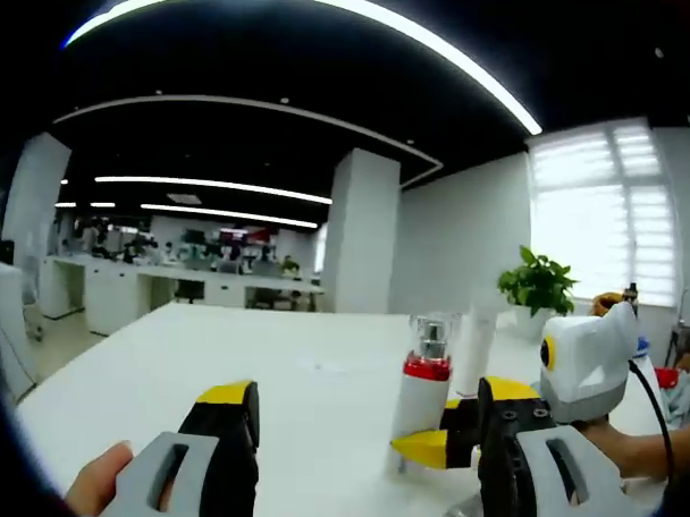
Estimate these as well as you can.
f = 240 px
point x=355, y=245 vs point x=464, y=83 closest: point x=464, y=83
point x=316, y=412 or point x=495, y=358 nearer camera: point x=316, y=412
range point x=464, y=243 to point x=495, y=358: 2.59 meters
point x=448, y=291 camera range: 2.91 meters
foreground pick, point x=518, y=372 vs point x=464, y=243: point x=518, y=372
